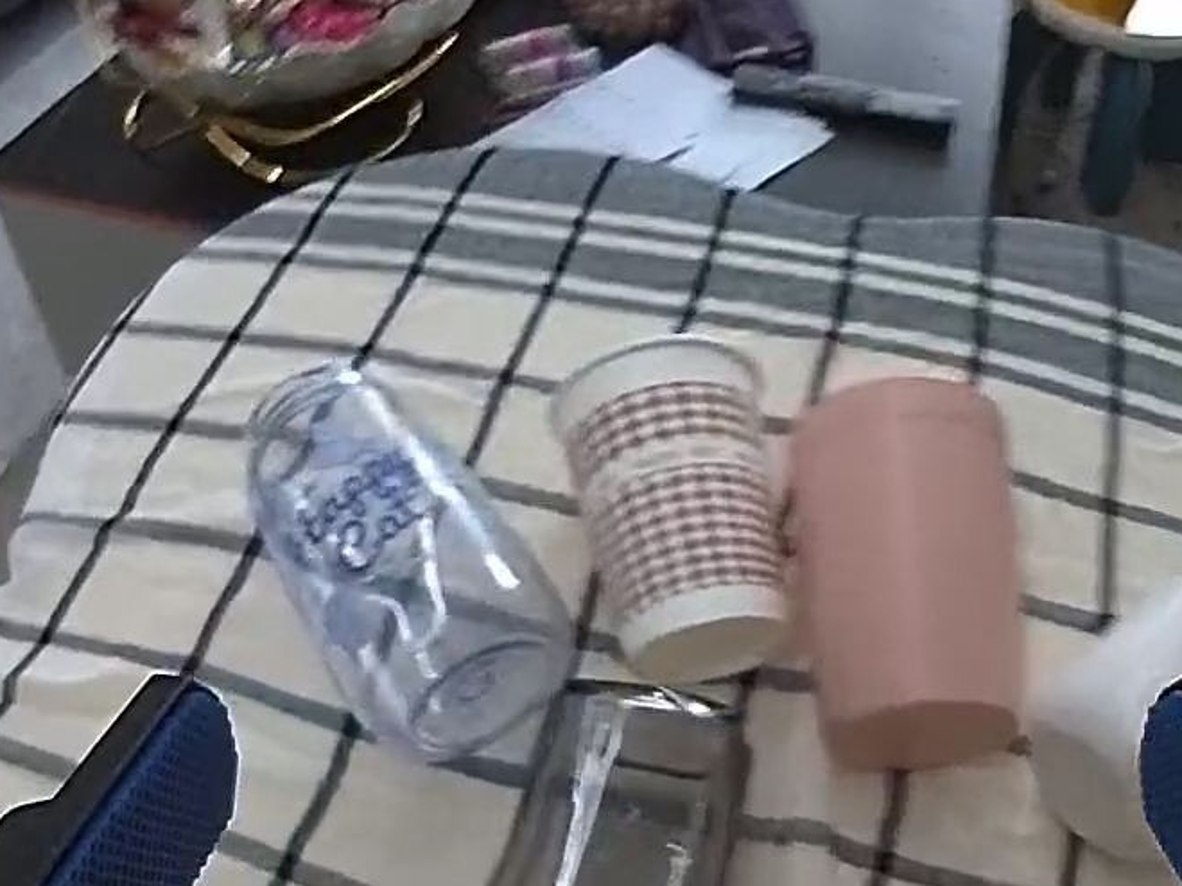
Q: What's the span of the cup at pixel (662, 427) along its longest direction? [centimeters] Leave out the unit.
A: 10.6
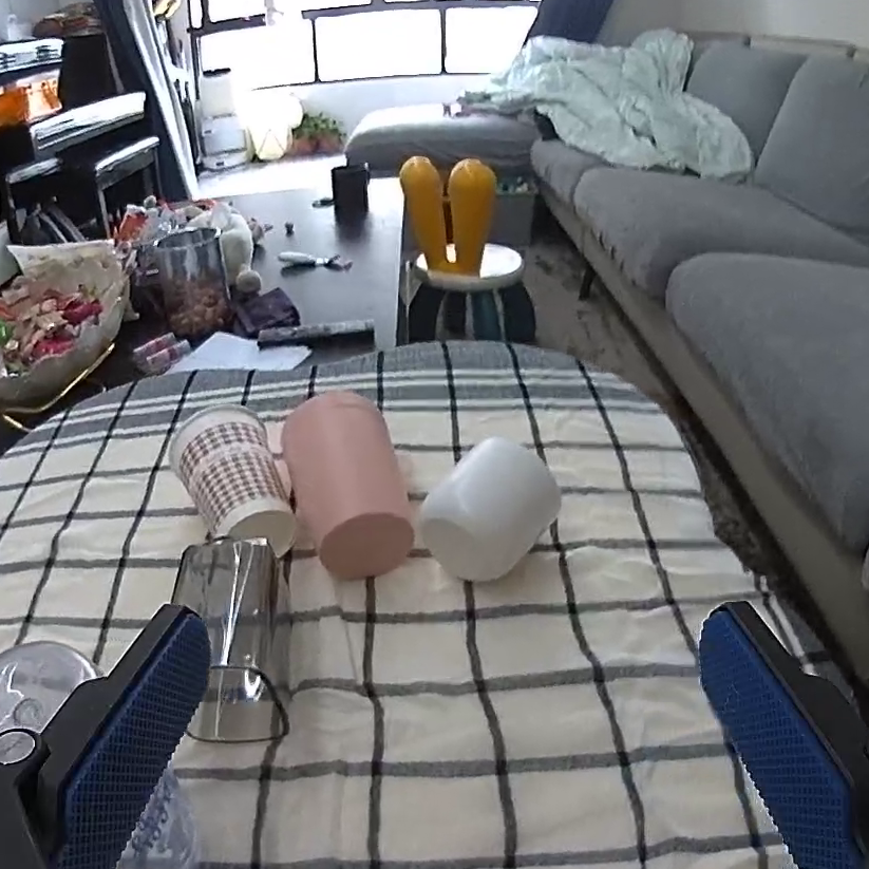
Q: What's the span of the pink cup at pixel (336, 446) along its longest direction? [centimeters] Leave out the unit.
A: 12.1
